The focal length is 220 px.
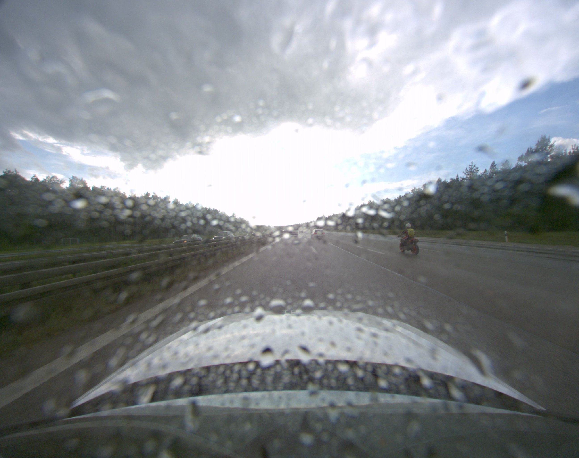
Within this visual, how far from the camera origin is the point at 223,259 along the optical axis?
34.5 ft

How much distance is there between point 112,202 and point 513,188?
80.3 metres

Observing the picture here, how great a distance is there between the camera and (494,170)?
36960mm

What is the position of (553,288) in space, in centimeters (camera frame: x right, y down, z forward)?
(609, 141, 508)

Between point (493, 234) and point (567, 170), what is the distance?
44.1ft

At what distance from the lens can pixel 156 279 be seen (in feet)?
20.6

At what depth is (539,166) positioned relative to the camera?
27.6 m

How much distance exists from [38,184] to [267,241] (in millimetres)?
57430

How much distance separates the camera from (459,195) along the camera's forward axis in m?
40.8

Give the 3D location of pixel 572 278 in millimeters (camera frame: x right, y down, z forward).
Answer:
(7761, 1382, 6032)

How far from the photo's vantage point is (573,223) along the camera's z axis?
940 inches

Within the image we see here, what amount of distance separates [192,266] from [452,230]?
46305 mm

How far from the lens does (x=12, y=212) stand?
41.0m

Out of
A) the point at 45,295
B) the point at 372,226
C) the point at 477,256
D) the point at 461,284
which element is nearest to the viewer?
the point at 45,295

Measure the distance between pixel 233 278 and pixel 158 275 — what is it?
2.37 meters

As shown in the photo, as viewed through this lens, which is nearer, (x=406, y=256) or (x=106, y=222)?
(x=406, y=256)

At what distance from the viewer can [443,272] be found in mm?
7107

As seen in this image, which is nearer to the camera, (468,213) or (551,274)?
(551,274)

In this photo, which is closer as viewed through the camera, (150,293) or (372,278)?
(150,293)

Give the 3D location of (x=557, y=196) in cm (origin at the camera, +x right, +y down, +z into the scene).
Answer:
(3198, -378, 2626)

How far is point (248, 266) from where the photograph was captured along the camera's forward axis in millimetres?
8705

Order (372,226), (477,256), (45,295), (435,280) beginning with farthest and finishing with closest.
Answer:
(372,226)
(477,256)
(435,280)
(45,295)

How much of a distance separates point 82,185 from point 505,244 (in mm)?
75746
